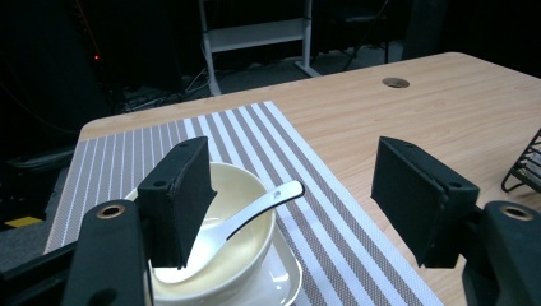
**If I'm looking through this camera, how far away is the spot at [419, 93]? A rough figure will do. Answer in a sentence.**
It's roughly 48 cm from the lens.

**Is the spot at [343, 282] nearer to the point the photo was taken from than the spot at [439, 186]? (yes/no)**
no

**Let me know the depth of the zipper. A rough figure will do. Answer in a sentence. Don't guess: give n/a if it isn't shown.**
n/a

